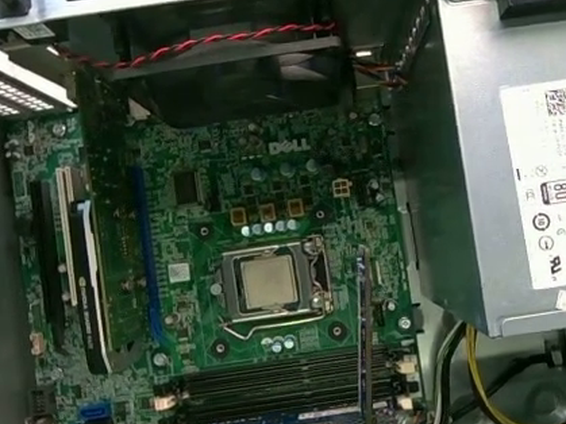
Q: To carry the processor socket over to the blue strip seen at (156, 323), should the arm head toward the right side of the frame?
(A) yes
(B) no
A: B
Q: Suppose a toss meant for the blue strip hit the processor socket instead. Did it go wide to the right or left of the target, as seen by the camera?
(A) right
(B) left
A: A
